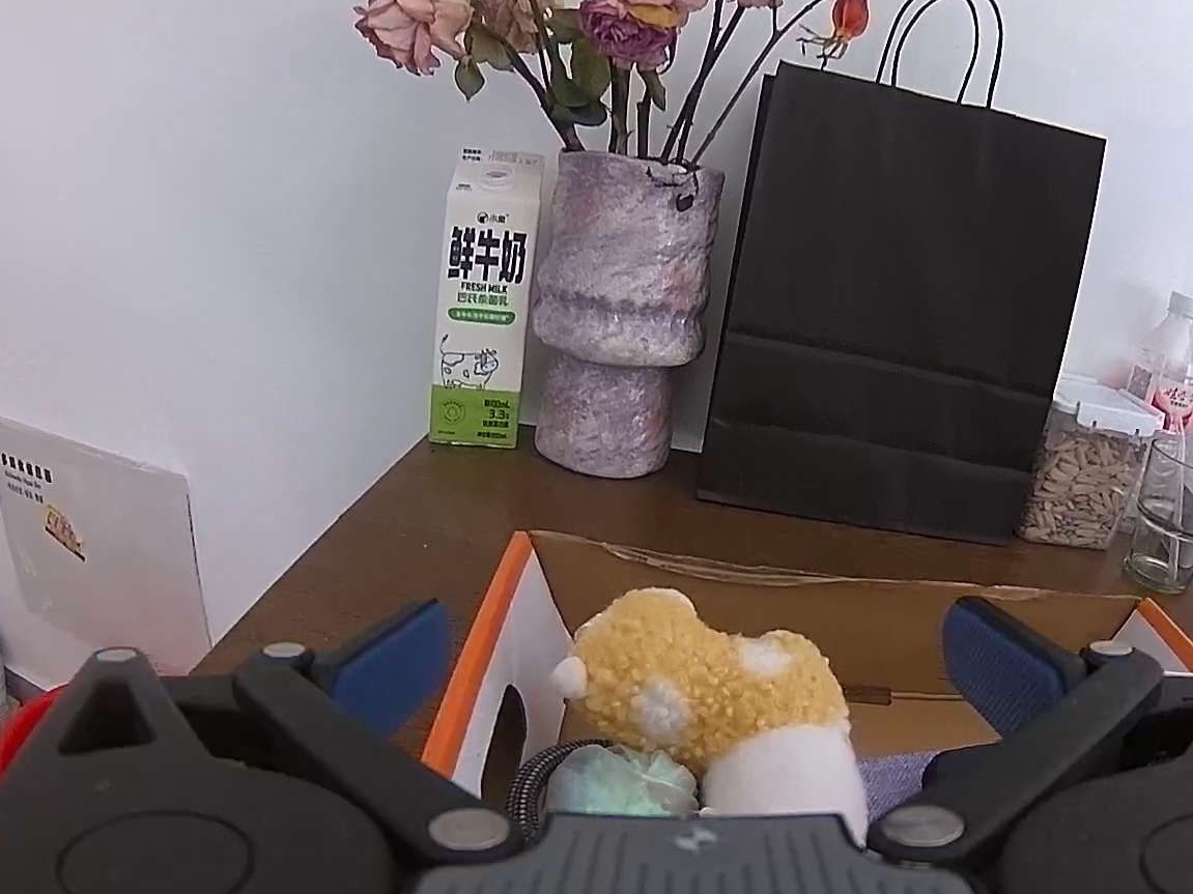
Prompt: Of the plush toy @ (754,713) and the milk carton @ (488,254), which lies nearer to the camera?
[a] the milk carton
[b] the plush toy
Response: [b]

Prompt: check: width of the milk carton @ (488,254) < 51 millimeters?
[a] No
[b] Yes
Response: [a]

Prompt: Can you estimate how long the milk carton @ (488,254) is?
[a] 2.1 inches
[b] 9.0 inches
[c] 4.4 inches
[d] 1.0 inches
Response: [b]

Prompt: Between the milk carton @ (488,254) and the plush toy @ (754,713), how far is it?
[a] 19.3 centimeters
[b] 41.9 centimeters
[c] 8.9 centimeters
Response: [b]

